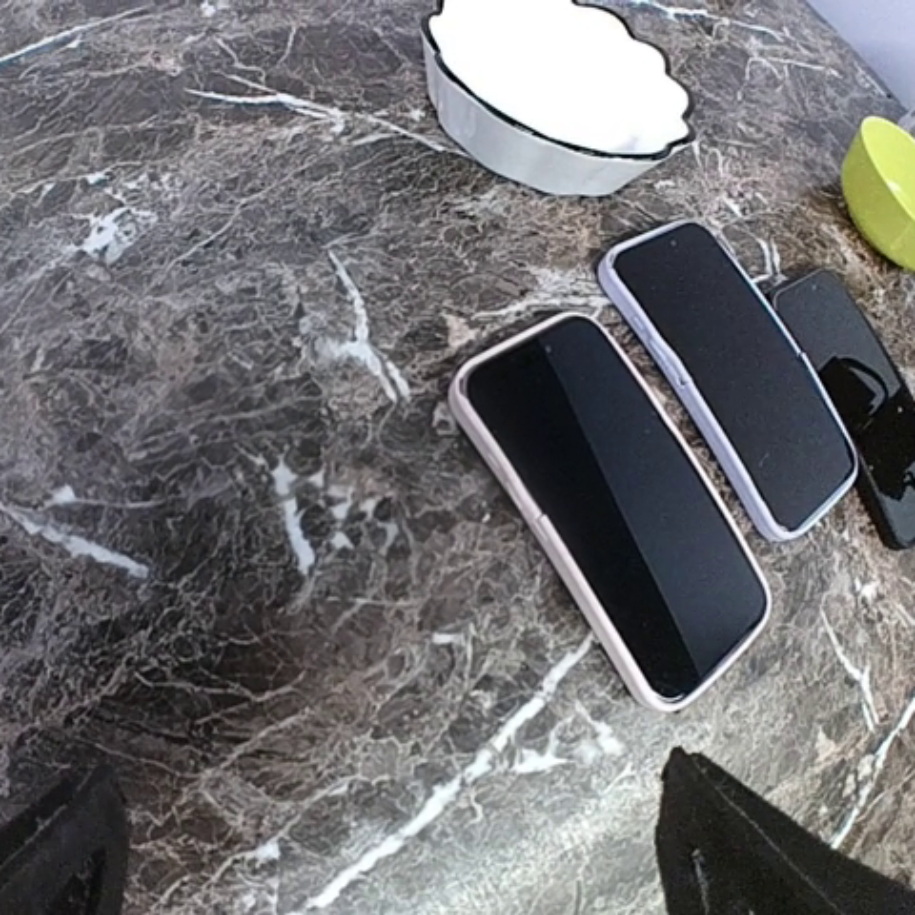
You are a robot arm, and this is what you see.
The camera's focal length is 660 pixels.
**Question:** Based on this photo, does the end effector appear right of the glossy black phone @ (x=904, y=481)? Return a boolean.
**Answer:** false

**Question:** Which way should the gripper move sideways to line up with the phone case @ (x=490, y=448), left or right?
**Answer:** right

